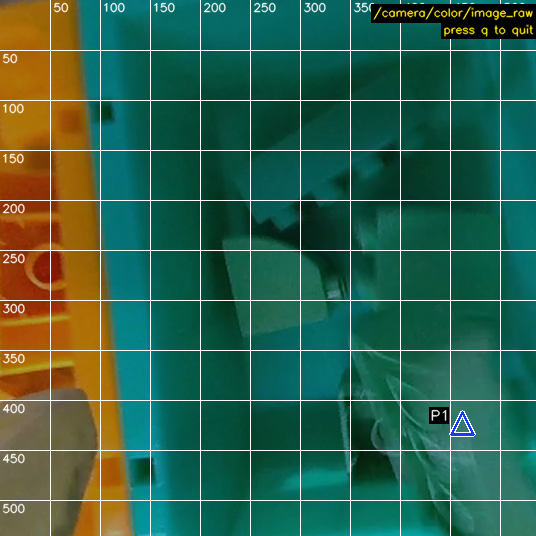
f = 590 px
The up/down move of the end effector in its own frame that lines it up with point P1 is 4 cm down.
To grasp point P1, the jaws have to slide right.
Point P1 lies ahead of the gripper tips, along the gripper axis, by 4 cm.
